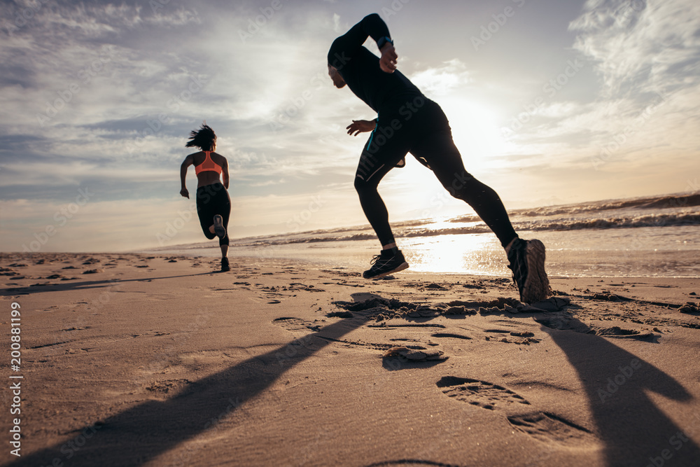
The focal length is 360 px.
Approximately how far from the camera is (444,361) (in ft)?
4.58

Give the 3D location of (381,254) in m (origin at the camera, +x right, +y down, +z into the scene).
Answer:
(0.22, 0.15, 2.58)

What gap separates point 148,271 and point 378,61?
4.91m

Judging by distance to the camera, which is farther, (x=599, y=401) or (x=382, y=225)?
(x=382, y=225)

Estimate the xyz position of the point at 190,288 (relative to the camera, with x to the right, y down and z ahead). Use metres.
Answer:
(-1.52, 0.52, 3.44)

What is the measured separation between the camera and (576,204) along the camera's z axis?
20203 millimetres

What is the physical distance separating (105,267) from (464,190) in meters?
6.85

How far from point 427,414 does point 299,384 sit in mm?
433

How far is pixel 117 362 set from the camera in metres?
1.38

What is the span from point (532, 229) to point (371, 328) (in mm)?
11353

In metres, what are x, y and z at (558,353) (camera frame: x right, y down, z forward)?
(0.83, 0.48, 1.44)

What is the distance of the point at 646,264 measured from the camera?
410cm

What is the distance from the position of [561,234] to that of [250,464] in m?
10.0

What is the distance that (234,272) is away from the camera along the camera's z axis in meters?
5.24

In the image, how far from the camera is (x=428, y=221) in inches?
923

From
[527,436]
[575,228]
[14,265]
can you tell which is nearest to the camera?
[527,436]

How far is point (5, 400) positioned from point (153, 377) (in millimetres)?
376

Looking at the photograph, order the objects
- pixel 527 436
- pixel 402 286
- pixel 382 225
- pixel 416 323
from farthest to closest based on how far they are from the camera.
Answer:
pixel 402 286
pixel 382 225
pixel 416 323
pixel 527 436

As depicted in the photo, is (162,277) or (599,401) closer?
(599,401)

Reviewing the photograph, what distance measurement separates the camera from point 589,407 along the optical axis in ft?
3.32

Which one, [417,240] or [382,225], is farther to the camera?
[417,240]

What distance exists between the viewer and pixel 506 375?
125 centimetres

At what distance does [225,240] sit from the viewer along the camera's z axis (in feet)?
19.5
